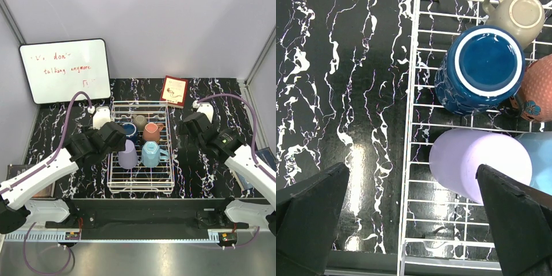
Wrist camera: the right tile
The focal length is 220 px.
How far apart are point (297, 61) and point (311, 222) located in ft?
1.09

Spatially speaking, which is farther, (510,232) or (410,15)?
(410,15)

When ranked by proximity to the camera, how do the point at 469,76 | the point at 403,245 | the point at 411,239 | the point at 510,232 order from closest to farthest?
1. the point at 510,232
2. the point at 469,76
3. the point at 403,245
4. the point at 411,239

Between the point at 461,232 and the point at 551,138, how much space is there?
0.20m

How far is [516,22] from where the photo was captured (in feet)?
0.86

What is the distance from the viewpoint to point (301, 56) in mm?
354

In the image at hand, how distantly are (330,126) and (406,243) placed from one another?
0.712 ft

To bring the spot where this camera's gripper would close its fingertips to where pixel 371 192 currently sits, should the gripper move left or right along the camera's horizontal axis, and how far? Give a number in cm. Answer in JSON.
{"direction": "left", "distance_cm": 6.6}

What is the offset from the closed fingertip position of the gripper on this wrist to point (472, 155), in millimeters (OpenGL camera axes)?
(48, 7, -31)

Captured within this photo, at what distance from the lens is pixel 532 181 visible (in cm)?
23.6

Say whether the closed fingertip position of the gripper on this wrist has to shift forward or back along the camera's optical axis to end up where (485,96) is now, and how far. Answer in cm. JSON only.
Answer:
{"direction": "forward", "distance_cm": 7.5}

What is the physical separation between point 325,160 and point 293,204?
0.28 metres

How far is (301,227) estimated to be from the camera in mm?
88

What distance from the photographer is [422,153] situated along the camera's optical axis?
353 millimetres

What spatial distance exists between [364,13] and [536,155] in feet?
1.07

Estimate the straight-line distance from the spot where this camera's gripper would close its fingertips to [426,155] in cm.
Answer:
20.5

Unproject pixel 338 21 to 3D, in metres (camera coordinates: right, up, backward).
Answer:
(-0.121, 0.186, -0.357)

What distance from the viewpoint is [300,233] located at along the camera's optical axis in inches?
3.45

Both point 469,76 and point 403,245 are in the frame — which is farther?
point 403,245

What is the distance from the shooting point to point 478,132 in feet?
0.70

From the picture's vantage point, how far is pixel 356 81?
354mm

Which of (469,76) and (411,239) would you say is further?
(411,239)

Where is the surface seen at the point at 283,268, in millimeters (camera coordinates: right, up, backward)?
(-46, -46, -78)

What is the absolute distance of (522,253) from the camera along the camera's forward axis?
3.49 inches

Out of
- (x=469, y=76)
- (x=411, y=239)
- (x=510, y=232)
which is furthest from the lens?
(x=411, y=239)

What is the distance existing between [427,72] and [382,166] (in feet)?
0.54

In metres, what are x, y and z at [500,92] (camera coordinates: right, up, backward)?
(0.087, 0.045, -0.224)
